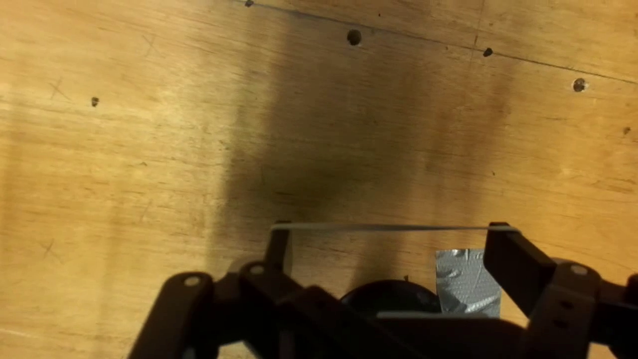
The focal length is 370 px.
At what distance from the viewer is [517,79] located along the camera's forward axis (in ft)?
0.813

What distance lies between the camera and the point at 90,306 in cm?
24.5

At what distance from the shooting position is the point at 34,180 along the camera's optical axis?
9.15 inches

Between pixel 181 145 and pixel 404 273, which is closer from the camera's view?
pixel 181 145

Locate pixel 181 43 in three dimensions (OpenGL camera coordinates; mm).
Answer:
(-87, 86, -228)

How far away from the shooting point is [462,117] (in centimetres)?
24.8

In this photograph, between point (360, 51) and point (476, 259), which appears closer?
point (360, 51)

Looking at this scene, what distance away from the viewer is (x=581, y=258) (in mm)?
269

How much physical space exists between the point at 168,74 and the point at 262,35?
64 millimetres

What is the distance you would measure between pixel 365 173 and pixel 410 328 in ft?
0.532

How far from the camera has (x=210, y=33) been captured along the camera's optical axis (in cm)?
22.9

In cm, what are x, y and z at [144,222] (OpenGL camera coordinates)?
(-11.6, -2.7, -24.1)

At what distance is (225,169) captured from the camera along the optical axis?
0.790ft

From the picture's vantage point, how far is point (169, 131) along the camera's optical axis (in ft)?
0.771

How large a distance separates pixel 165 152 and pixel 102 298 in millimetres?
108

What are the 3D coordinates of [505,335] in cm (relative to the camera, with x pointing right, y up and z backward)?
(4.5, -3.8, -8.9)

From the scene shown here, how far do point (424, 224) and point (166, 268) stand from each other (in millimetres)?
179

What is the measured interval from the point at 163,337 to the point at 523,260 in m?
0.118

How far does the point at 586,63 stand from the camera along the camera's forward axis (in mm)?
250

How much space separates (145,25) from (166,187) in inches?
4.00
